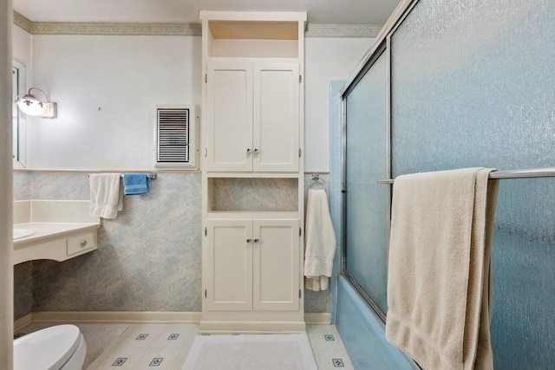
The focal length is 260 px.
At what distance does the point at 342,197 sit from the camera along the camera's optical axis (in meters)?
1.99

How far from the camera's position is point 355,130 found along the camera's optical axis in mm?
1754

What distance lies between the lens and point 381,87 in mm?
1329

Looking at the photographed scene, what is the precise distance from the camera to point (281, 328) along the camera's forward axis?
186 centimetres

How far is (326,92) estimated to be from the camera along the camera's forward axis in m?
2.04

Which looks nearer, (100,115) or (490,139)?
(490,139)

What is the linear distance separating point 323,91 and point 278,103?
0.40 meters

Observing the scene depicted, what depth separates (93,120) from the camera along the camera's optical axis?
2.04m

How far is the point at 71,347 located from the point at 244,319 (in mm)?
1049

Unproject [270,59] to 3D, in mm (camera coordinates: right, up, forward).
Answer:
(-53, 901, 1872)

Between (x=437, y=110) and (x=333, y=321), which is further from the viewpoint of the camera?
(x=333, y=321)

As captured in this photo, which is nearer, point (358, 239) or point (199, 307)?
point (358, 239)

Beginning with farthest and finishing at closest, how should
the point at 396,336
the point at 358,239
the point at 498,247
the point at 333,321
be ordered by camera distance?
the point at 333,321
the point at 358,239
the point at 396,336
the point at 498,247

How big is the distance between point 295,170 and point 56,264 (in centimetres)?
197

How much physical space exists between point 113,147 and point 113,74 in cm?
58

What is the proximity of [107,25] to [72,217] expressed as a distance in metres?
1.52

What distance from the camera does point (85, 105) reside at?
2.04 m

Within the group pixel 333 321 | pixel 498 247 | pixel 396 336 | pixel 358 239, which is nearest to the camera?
pixel 498 247

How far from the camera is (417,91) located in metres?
1.01

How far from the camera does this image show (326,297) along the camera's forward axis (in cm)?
203

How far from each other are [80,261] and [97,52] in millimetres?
1631

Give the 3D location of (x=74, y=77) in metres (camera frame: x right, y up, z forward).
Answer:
(-1.59, 0.84, 2.04)

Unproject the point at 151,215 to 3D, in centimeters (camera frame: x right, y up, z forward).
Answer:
(-99, -24, 204)
